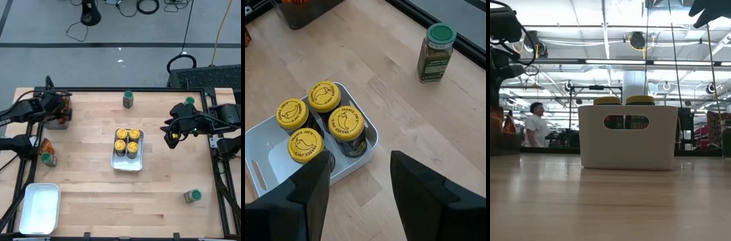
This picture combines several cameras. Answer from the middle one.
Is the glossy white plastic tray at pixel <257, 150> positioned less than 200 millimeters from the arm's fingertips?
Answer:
No.
